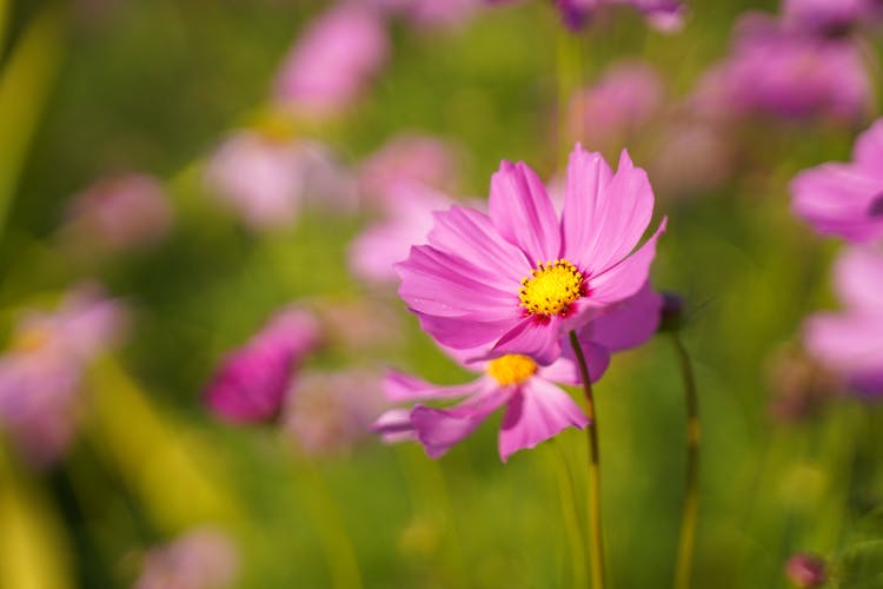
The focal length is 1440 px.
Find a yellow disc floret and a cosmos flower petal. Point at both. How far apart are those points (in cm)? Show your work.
Yellow disc floret: at (551, 288), depth ≈ 36.5 cm
Cosmos flower petal: at (616, 218), depth ≈ 35.1 cm
Difference in the image plane ≈ 2.2 cm
Depth difference = 36.5 - 35.1 = 1.4 cm
Straight-line distance = sqrt(difference in the image plane^2 + depth difference^2) = sqrt(2.2^2 + 1.4^2) = 2.6 cm
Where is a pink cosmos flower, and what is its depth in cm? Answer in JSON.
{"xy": [516, 388], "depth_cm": 39.3}
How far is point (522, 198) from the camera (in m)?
0.371
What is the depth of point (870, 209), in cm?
37.4
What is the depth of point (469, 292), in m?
0.368
